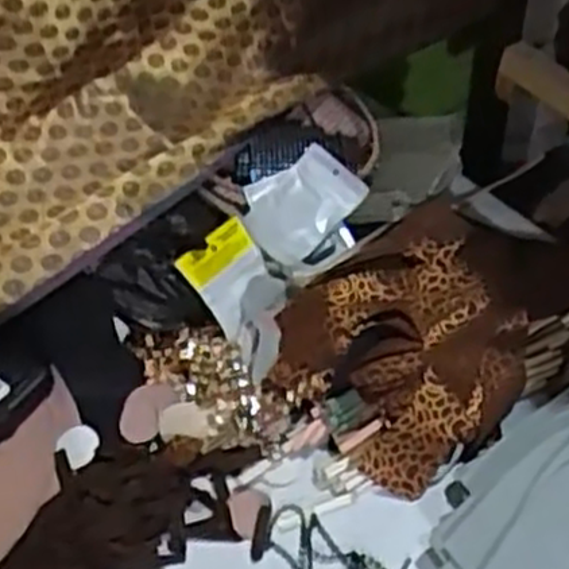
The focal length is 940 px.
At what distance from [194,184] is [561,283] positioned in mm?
328

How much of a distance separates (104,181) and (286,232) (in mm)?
168

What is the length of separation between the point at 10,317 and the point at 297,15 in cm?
41.1

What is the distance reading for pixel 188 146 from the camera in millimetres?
816

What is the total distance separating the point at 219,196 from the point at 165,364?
0.567 ft

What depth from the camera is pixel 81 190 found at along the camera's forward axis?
0.85 m

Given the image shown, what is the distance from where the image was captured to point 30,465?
715 millimetres

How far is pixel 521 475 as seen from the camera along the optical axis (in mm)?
675

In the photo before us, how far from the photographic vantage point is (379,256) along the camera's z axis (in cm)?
77.3

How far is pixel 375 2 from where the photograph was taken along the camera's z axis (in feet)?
3.24

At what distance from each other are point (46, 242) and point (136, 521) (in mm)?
234

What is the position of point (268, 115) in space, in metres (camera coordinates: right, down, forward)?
(-0.014, -0.158, 0.866)

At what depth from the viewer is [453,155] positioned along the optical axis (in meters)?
0.84

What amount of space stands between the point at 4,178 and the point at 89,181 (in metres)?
0.07

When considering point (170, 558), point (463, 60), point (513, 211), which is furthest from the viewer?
point (463, 60)

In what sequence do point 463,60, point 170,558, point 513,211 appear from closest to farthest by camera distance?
point 170,558 → point 513,211 → point 463,60

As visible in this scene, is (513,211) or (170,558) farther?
(513,211)

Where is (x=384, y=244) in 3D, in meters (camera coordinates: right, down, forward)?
(0.084, -0.033, 0.782)

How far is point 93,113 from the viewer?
863mm

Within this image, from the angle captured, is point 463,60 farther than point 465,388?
Yes

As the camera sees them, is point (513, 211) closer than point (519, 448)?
No

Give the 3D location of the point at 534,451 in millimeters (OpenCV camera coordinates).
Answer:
(180, 119, 685)

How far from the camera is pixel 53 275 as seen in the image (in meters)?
0.77
